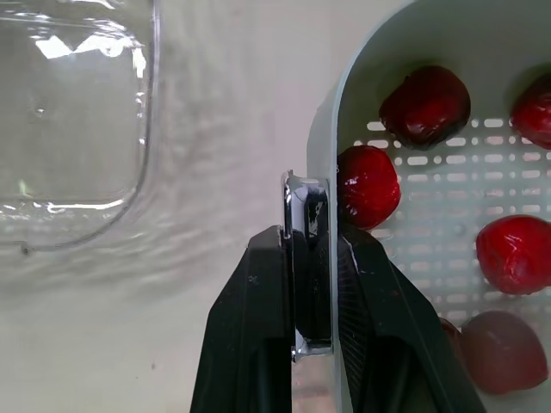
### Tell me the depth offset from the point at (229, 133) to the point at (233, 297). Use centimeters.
Close to -14cm.

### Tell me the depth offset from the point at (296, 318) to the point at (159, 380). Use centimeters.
Close to 13cm.

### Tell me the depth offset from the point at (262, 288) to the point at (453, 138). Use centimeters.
Close to 7cm.

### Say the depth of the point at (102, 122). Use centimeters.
About 20cm from the camera.

